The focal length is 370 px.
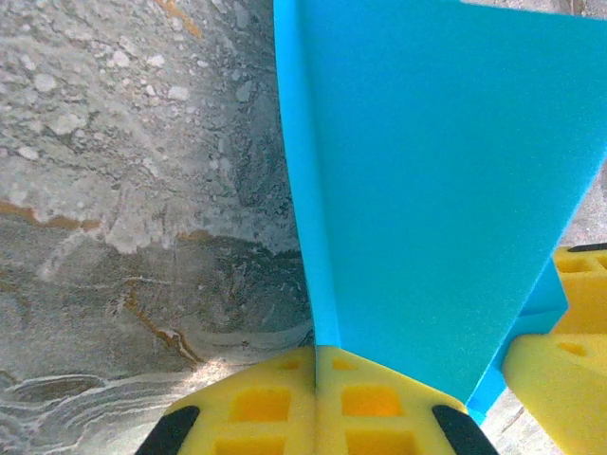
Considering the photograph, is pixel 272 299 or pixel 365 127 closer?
pixel 365 127

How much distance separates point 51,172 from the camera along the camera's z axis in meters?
0.07

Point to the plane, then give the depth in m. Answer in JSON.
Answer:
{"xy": [446, 190], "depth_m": 0.083}

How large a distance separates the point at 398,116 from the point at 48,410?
9.8cm

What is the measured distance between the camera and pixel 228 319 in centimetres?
9.8

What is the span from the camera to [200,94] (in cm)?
8.5

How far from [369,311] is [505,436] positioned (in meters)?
0.16

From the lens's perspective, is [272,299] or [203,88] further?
[272,299]

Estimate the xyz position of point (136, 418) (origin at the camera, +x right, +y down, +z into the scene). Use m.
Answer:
(-0.042, 0.046, 0.090)

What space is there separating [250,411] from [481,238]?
6.3cm

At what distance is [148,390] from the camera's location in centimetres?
9.0

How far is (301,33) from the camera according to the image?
8.1cm

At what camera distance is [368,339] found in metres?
0.11

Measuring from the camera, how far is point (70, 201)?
0.245 feet

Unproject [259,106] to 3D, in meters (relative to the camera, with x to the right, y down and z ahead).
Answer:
(-0.012, -0.030, 0.093)

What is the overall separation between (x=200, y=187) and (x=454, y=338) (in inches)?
3.06

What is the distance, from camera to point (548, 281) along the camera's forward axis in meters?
0.12
